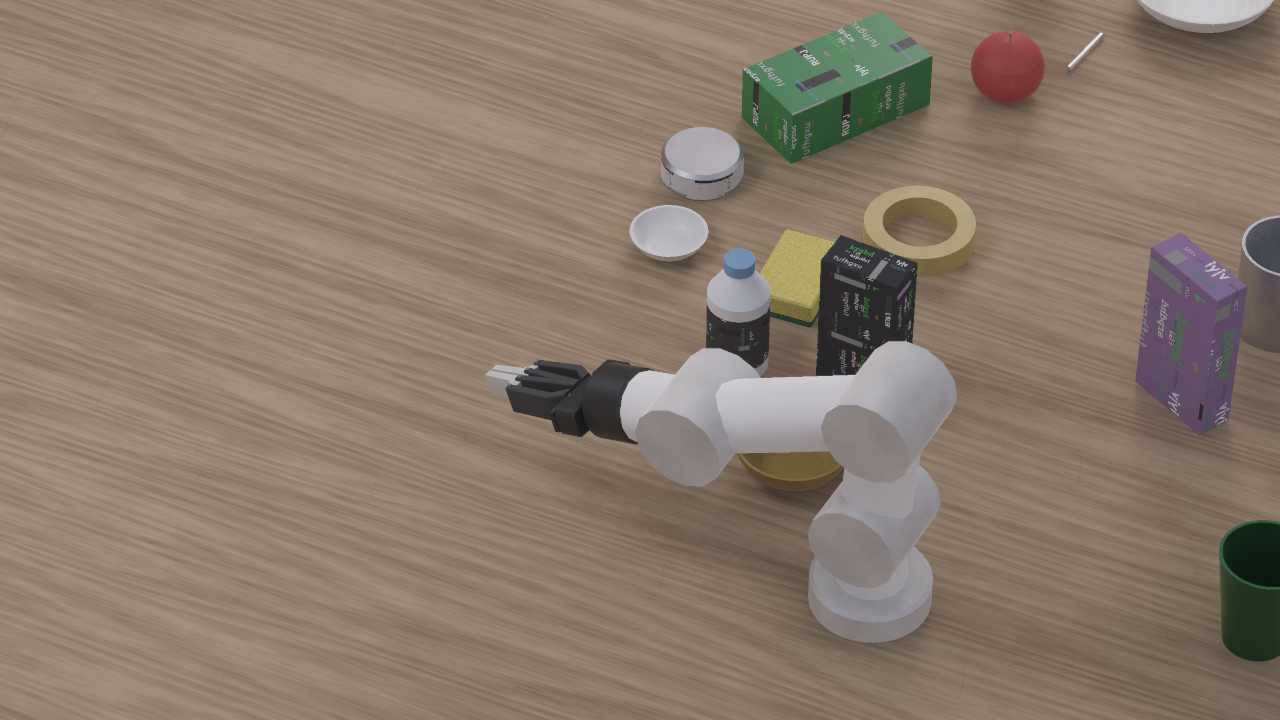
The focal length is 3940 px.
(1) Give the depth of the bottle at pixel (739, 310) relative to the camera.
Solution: 3.78 m.
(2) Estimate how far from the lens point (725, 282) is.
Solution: 3.78 m.
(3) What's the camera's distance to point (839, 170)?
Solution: 4.08 m.
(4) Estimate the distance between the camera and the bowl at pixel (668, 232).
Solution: 4.00 m.
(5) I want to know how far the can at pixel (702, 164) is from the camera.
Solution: 4.03 m.
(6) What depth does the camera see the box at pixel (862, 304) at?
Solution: 3.72 m.
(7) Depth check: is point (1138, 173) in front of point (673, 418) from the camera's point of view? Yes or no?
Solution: No.
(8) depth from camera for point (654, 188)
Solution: 4.06 m.
